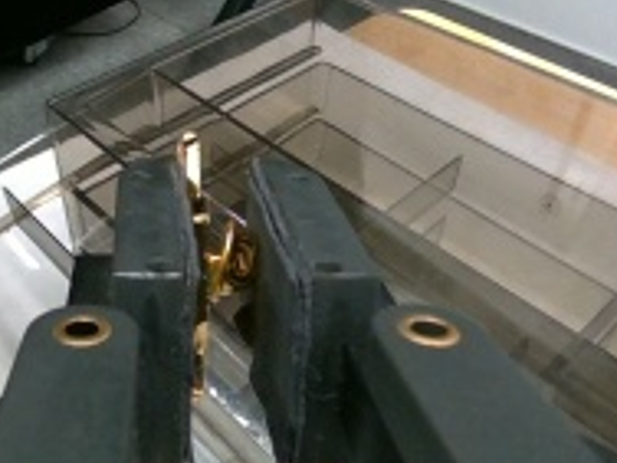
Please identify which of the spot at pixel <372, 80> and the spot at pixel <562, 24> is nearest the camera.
spot at pixel <372, 80>
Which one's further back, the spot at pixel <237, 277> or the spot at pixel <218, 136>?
spot at pixel <218, 136>
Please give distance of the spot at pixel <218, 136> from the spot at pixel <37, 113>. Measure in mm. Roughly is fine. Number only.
1371
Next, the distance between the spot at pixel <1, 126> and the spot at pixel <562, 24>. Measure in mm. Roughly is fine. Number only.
1128
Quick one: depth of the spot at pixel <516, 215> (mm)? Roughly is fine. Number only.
279
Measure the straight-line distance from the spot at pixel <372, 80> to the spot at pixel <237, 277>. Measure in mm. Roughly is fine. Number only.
216
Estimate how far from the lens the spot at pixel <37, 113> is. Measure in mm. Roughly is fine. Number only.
1456
